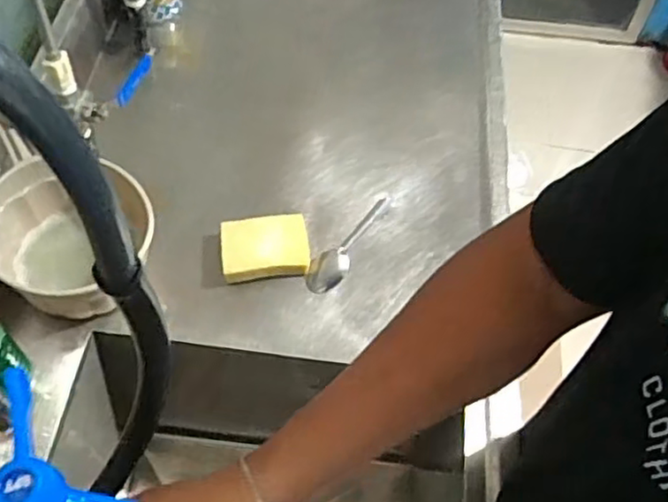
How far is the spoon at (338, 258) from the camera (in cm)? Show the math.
Edges: (305, 281), (390, 203)
Actual size parallel to the image plane ≈ 14.5 cm
Apparent size = √((390 - 305)² + (281 - 203)²) = 115 px
Focal length ≈ 680 px
Depth = focal length × actual size / apparent size = 680 × 14.5 / 115 = 85.7 cm
